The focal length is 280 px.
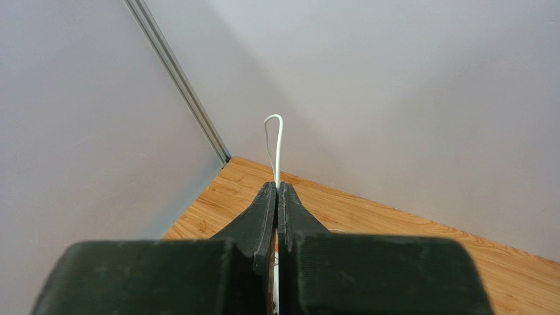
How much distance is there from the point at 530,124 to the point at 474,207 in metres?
0.224

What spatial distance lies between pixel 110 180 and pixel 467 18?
806 millimetres

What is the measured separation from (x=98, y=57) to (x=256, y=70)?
0.368 meters

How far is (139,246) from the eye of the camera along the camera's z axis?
0.034 meters

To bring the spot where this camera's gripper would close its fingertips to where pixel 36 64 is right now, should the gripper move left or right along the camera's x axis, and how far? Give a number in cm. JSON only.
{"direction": "left", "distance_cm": 48.1}

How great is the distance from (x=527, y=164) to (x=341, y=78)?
0.320 m

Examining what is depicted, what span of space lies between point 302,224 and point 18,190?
742 millimetres

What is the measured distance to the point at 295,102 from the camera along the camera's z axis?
0.629m

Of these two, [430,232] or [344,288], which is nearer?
[344,288]

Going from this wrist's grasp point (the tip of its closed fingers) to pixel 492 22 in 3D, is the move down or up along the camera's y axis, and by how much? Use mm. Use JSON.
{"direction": "up", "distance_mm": 175}

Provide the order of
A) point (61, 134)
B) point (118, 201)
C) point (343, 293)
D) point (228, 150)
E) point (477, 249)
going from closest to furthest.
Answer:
point (343, 293) < point (477, 249) < point (61, 134) < point (118, 201) < point (228, 150)

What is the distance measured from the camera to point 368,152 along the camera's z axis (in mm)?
608

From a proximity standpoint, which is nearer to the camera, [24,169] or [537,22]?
[537,22]

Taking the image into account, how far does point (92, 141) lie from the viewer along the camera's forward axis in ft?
2.220

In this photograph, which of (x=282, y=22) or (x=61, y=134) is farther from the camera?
(x=61, y=134)

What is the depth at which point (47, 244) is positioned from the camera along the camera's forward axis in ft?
2.136

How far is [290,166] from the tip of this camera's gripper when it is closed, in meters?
0.701

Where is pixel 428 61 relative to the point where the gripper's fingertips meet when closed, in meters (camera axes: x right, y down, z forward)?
(0.219, -0.154, 0.254)

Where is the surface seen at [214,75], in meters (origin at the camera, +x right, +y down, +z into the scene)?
(-0.160, -0.209, 0.728)

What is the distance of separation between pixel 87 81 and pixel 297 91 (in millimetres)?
479

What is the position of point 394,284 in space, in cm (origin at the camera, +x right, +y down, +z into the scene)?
(1.3, 1.4, 3.1)

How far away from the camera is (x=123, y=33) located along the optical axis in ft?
2.210

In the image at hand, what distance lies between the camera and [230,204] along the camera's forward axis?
86.6 cm

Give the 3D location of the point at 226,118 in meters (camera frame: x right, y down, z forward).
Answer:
(-0.152, -0.115, 0.860)

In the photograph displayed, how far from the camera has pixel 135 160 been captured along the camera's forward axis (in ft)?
2.544

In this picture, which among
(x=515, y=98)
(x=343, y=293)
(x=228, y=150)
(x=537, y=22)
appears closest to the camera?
(x=343, y=293)

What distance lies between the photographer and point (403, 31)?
39.3 cm
